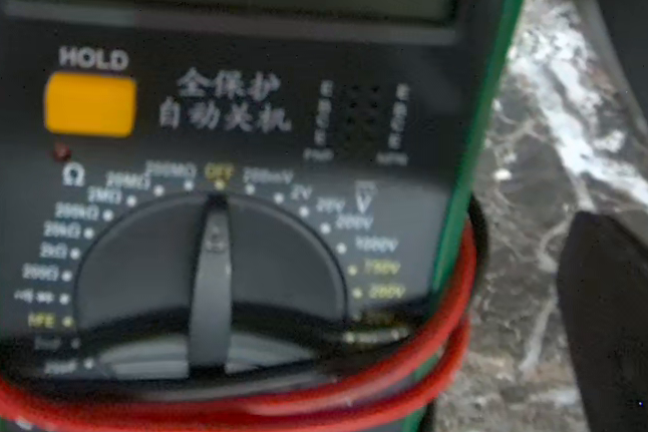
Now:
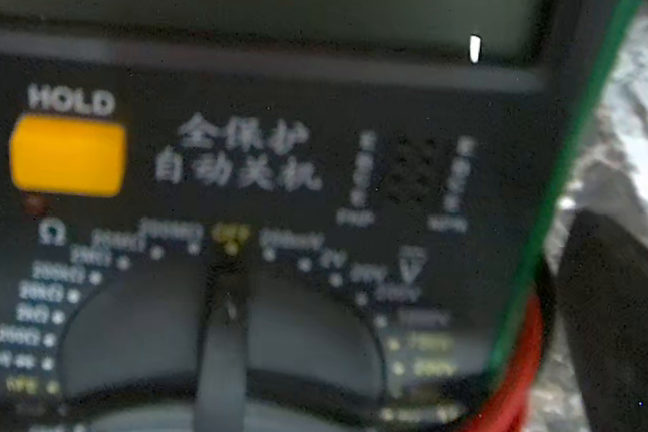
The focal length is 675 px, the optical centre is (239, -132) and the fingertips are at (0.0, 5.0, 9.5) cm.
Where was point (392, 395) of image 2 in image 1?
[352, 318]
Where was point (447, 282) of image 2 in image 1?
[393, 211]
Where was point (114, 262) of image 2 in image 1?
[124, 200]
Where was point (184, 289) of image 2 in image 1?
[180, 225]
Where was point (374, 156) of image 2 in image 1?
[332, 101]
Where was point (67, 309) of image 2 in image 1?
[83, 245]
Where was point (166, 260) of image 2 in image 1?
[166, 197]
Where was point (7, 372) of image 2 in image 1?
[29, 308]
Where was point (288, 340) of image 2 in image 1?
[266, 270]
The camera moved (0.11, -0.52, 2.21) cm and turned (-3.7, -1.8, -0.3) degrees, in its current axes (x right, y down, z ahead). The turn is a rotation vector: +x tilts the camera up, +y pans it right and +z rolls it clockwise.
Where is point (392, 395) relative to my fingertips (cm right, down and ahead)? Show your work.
Same point in image 1: (352, 318)
Lens distortion: small
Corrected for the turn = (352, 318) rotated by (3.7, 1.8, 0.3) degrees = (367, 260)
Parallax in y = 260 − 395 = -135 px
Pixels from centre = 260 − (-132) = 392 px
Depth = (focal length × move down − pixels from centre × move ahead) ÷ parallax = (675 × (-0.52) − 392 × 2.21) ÷ (-135) = (-351 − 866.32) ÷ (-135) = -1217.32 ÷ (-135) = 9.0 cm
Right of the camera ≈ 2.1 cm
Down from the camera ≈ 6.6 cm
From the fingertips = (right, down, depth) − fingertips = (2.1, 6.6, 9.0) − (0.0, 5.0, 9.5) = (2.1, 1.6, -0.5) cm
Between the fingers? maybe
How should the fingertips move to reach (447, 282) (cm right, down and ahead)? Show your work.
Same point in image 1: (393, 211)
Lens distortion: small
Corrected for the turn = (393, 211) rotated by (3.7, 1.8, 0.3) degrees = (409, 161)
Parallax in y = 161 − 282 = -121 px
Pixels from centre = 161 − (-132) = 293 px
Depth = (focal length × move down − pixels from centre × move ahead) ÷ parallax = (675 × (-0.52) − 293 × 2.21) ÷ (-121) = (-351 − 647.53) ÷ (-121) = -998.53 ÷ (-121) = 8.3 cm
Right of the camera ≈ 2.6 cm
Down from the camera ≈ 4.8 cm
From the fingertips = (right, down, depth) − fingertips = (2.6, 4.8, 8.3) − (0.0, 5.0, 9.5) = (2.6, -0.2, -1.2) cm
Between the fingers? maybe
